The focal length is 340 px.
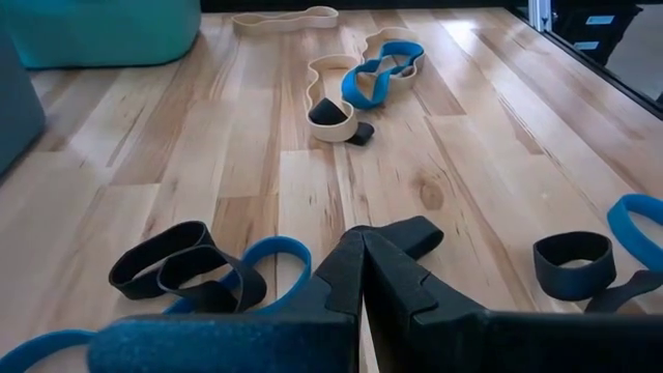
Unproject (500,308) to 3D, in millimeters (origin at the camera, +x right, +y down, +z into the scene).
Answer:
(92, 65, 183)

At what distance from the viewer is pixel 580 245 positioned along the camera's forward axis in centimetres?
19.6

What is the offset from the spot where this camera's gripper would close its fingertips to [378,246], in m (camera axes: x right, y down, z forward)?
(0.002, -0.004, -0.017)

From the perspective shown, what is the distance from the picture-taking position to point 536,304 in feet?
0.607

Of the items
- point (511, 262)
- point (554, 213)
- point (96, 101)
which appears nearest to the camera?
point (511, 262)

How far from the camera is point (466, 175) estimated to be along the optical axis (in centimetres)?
25.8

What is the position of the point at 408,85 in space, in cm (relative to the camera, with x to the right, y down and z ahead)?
(7.8, -10.8, 34.8)

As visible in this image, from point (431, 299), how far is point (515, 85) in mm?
372

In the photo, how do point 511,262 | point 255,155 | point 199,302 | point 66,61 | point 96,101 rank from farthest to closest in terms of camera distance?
point 66,61 → point 96,101 → point 255,155 → point 511,262 → point 199,302

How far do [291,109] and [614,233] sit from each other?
26.9 cm

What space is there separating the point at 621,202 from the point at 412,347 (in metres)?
0.242

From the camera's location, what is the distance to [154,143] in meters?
0.281

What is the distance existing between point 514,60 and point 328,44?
0.230m

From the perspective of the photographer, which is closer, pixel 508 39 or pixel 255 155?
pixel 255 155

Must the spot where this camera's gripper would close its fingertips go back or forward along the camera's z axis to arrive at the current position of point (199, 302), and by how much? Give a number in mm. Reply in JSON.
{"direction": "forward", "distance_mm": 52}

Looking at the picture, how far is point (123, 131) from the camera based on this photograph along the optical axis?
0.293 m

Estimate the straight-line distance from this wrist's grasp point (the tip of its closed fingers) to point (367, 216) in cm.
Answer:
12.0

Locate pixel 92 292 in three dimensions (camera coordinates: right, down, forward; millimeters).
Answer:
(-135, 58, 186)

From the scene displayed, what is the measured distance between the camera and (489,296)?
0.188 metres

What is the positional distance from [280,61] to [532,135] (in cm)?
27.8

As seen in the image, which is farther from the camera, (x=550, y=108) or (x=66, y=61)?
(x=66, y=61)

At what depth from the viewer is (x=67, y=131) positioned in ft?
0.957

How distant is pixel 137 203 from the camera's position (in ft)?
0.766

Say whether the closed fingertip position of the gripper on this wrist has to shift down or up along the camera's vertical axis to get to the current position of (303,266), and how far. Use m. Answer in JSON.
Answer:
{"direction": "down", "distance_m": 0.027}

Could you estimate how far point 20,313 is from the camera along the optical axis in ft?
0.580

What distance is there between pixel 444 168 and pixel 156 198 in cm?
21.6

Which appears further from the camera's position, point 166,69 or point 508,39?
point 508,39
